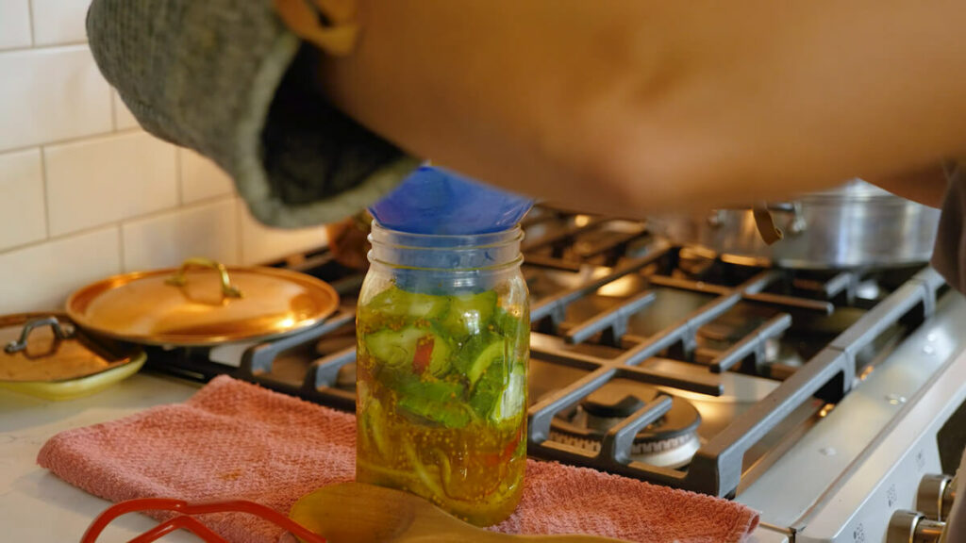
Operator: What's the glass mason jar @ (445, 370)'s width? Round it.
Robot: 10 centimeters
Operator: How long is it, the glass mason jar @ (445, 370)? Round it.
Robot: 17 centimeters
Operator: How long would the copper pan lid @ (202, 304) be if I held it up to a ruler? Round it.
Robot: 22 centimeters
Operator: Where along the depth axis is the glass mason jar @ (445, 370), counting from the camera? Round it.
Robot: 97 centimeters
